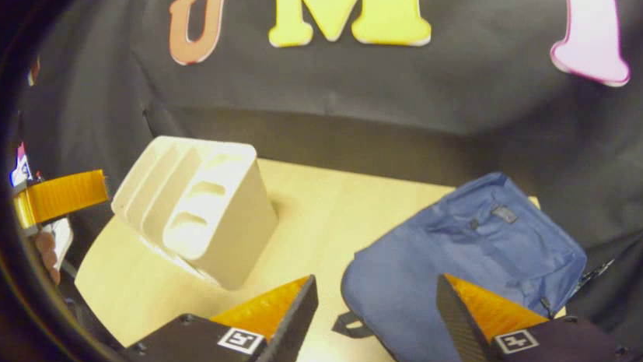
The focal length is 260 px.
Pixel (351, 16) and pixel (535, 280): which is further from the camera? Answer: pixel (351, 16)
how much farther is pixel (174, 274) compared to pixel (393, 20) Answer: 8.3 cm
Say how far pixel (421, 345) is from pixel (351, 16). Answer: 60.1 cm
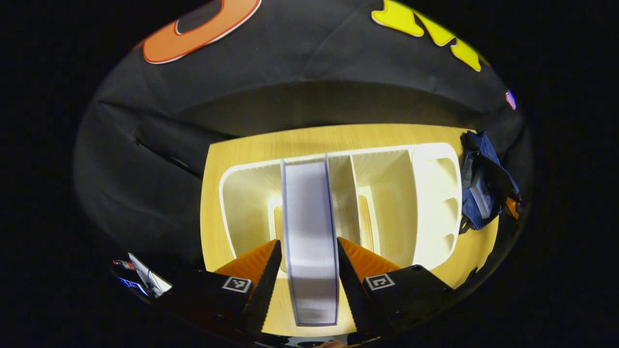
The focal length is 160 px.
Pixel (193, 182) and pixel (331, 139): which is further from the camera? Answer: pixel (193, 182)
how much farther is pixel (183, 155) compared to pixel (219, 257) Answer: 8.1 cm
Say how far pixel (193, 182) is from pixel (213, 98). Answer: 47.1 cm
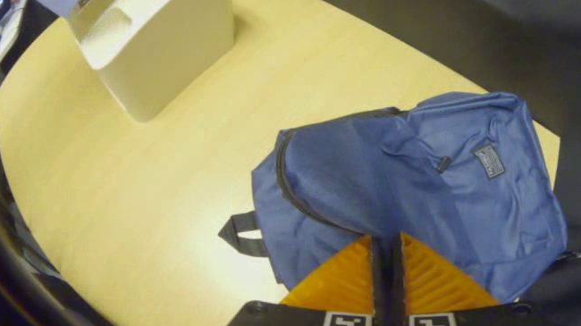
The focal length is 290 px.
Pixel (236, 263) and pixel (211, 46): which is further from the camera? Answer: pixel (211, 46)
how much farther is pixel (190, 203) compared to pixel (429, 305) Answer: 25.5 cm
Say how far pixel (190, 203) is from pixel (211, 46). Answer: 23.2 cm
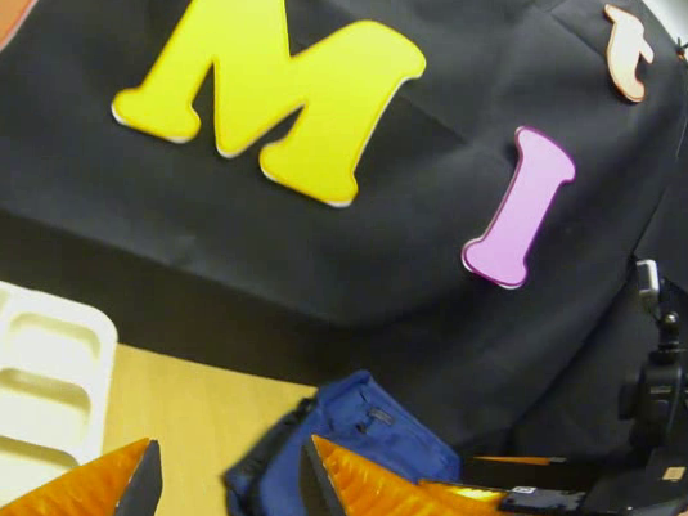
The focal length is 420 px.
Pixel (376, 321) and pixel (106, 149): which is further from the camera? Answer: pixel (376, 321)
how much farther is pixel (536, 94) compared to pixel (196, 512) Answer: 19.7 cm
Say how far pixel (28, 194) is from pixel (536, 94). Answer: 69.3 cm
